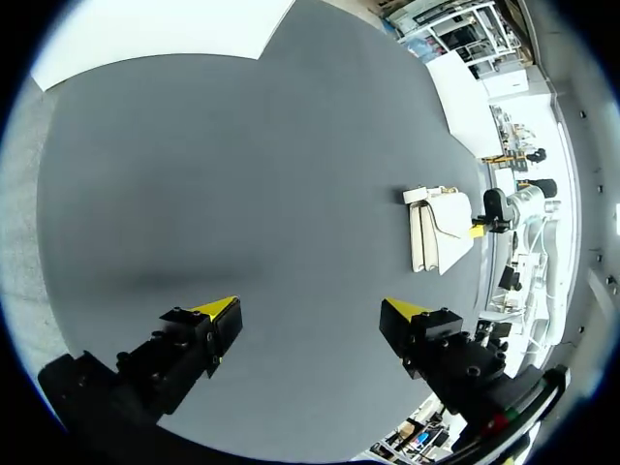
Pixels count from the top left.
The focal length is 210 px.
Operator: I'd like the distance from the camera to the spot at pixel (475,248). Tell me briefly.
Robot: It's roughly 59.4 cm from the lens.
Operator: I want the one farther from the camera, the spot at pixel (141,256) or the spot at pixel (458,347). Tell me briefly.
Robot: The spot at pixel (141,256) is farther.
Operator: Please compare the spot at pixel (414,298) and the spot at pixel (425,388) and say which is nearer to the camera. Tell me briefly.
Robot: Pretty sure it's the spot at pixel (414,298).
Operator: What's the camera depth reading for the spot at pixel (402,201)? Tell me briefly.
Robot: The camera is 33.3 cm from the spot at pixel (402,201).
